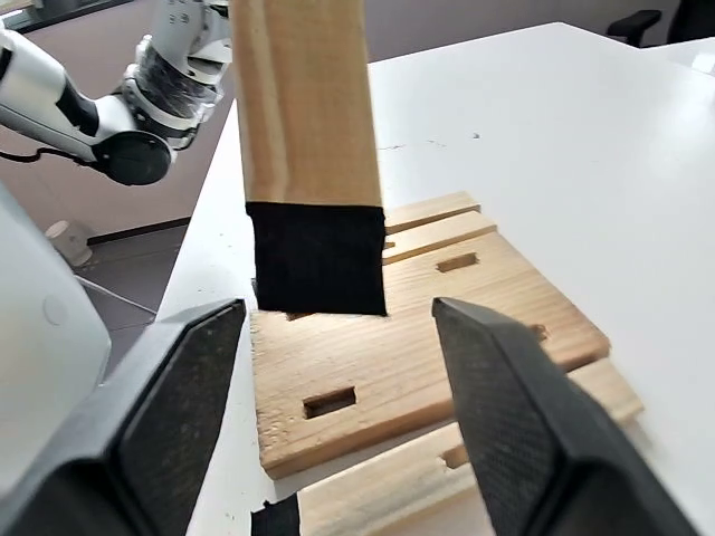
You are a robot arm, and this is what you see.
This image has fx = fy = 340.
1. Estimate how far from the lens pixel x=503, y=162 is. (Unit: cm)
41 cm
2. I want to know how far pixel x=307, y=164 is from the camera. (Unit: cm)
11 cm
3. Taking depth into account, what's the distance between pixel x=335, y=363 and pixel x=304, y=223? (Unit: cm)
15 cm
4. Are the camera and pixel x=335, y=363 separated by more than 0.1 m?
yep
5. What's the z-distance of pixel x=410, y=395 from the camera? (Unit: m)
0.21 m
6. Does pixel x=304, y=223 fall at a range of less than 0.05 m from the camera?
nope
